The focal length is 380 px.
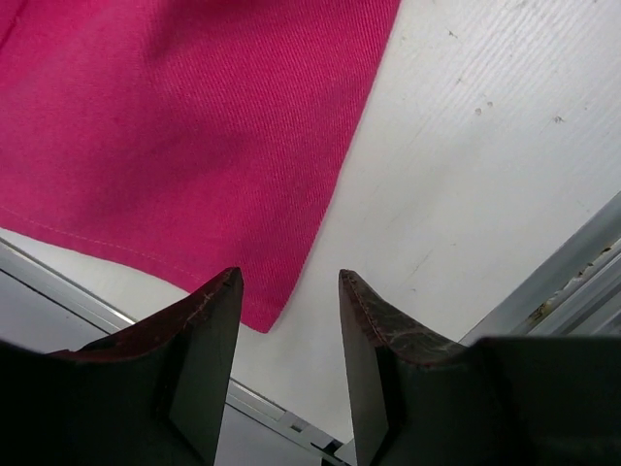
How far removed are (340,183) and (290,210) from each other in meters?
0.028

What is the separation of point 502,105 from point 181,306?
0.512 ft

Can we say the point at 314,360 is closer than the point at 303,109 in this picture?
No

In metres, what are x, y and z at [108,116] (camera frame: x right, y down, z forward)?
(-0.090, -0.056, 0.174)

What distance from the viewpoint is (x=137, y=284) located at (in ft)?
0.712

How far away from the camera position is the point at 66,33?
16.7cm

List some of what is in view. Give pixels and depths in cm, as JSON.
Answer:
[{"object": "trousers", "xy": [175, 126], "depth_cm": 17.4}]

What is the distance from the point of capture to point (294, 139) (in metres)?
0.176

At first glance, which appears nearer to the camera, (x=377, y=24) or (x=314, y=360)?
(x=377, y=24)

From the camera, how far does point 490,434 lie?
0.037m

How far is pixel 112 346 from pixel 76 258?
168 millimetres

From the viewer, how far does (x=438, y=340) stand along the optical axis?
3.17 inches

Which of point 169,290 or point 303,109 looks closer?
point 303,109

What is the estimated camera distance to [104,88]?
170 millimetres

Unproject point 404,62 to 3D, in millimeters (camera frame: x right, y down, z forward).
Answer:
(44, -75, 164)

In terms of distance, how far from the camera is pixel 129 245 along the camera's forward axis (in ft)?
0.682

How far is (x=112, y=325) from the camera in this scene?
0.237m

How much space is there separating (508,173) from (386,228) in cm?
6.2
